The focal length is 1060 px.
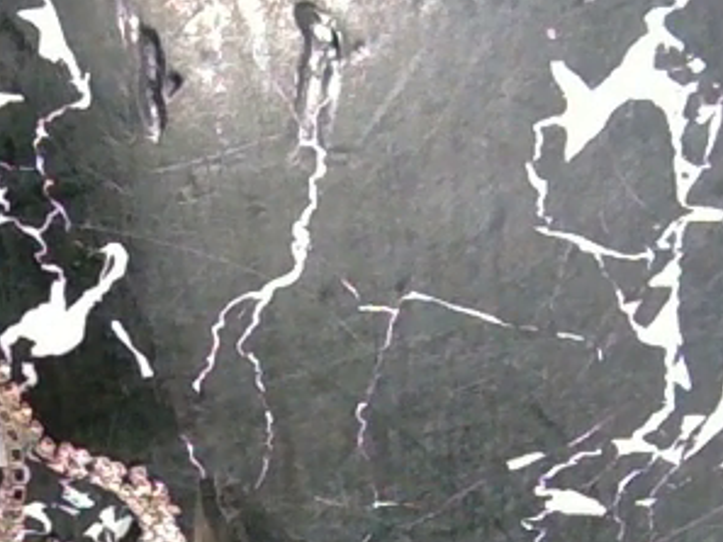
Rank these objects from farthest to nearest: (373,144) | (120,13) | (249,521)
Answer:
(249,521) → (373,144) → (120,13)

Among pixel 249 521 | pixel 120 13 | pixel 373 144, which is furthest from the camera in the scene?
pixel 249 521

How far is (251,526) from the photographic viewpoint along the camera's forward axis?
0.177 m

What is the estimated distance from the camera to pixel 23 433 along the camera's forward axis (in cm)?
15.1

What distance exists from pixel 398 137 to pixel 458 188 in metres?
0.013

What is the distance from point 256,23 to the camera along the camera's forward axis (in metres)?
0.135

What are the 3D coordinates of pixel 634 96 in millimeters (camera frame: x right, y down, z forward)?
(36, -24, 161)

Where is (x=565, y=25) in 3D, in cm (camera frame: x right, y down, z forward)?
(2.6, -3.2, 15.2)

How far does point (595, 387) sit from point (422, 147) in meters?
0.058

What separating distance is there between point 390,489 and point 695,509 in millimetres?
63

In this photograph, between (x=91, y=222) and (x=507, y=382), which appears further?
(x=507, y=382)

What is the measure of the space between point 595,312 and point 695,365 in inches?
0.99

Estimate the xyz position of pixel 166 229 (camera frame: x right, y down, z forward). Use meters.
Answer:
(-0.027, -0.006, 0.144)

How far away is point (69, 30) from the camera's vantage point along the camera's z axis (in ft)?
0.416

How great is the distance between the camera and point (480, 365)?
0.576 ft

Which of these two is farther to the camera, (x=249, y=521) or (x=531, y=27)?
(x=249, y=521)

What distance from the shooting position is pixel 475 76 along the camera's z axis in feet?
0.493

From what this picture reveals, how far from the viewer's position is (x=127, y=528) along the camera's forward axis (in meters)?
0.167

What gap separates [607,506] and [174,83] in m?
0.117

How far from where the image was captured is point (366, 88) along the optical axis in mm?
145

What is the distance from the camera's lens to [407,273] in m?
0.162

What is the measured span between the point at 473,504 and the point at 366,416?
0.031 meters

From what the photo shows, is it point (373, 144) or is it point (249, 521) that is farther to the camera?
point (249, 521)
